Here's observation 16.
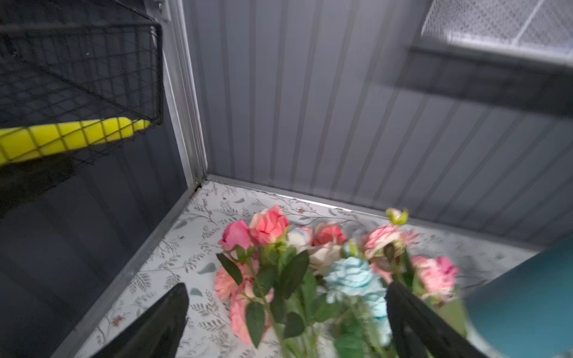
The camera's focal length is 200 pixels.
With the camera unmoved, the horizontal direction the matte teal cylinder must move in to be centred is left.
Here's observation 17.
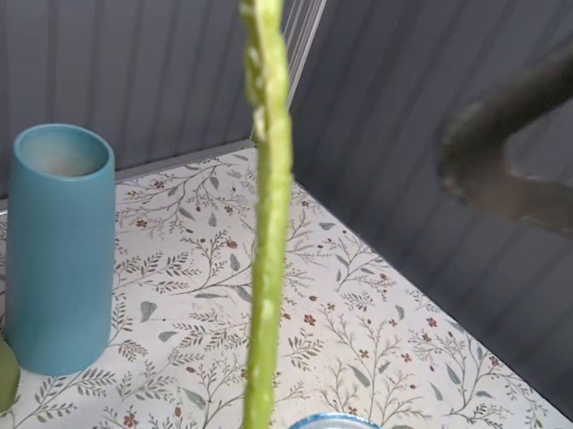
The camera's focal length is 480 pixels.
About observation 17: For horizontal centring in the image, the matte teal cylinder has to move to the right.
